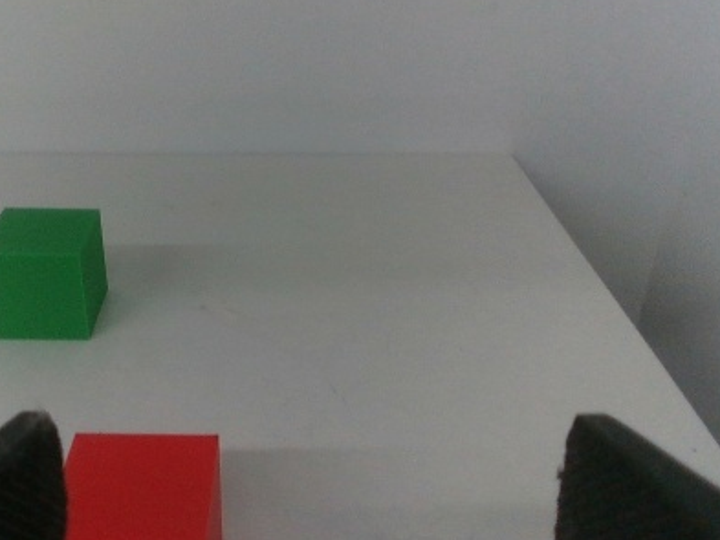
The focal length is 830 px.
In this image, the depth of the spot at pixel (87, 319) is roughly 40.2 cm.
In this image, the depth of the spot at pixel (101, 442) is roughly 26.6 cm.
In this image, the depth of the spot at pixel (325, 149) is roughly 63.8 cm.
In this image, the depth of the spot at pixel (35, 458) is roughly 10.0 cm.
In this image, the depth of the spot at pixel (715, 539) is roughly 8.8 cm.
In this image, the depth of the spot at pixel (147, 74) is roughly 59.1 cm.
